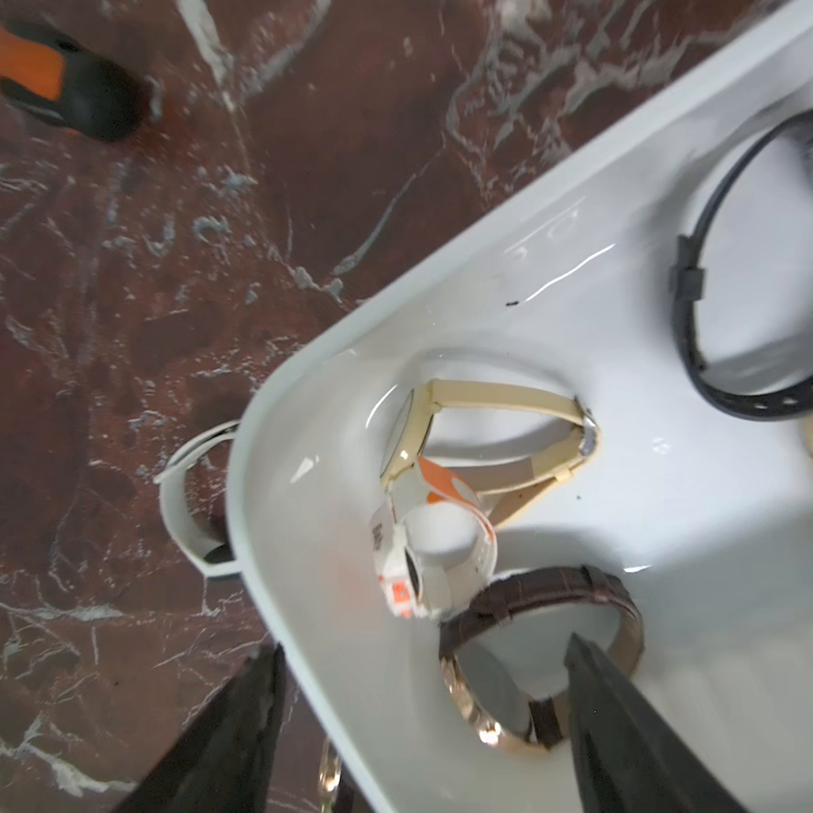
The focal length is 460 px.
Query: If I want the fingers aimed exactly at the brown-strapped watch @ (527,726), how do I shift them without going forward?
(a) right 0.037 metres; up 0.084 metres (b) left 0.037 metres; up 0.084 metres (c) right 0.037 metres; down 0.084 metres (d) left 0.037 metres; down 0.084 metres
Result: c
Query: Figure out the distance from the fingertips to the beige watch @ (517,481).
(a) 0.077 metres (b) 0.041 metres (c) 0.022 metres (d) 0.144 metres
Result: a
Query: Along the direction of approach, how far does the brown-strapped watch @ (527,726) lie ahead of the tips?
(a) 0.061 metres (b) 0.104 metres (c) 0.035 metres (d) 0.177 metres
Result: c
